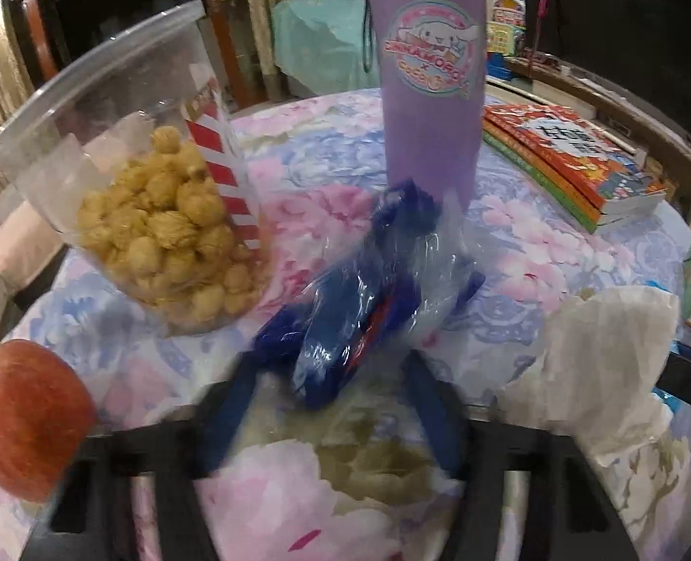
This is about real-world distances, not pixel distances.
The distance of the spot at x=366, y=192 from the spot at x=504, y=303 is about 4.5 in.
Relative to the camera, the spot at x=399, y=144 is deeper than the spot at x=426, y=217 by 1.7 in.
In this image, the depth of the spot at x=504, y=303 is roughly 5.1 in.
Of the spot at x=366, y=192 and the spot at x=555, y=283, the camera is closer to the spot at x=555, y=283.
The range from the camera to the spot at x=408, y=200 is 4.8 in.
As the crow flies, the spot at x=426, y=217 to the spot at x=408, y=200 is 0.4 in.
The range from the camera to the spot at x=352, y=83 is 49.7 in.
